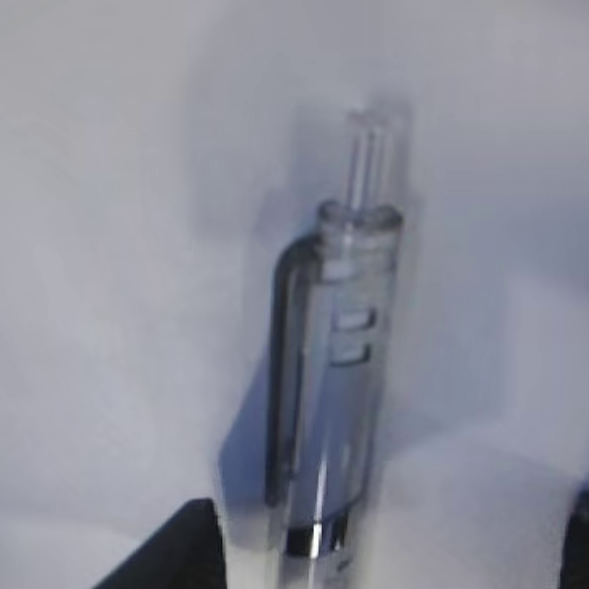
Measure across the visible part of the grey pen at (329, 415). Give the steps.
Physical size ≈ 1.5 cm
Opposite edges: (269, 407), (375, 421)
Size in pixels = sqrt((375 - 269)^2 + (421 - 407)^2) = 107 px
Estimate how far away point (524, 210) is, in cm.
10.0
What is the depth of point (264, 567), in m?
0.130
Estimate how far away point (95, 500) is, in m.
0.128
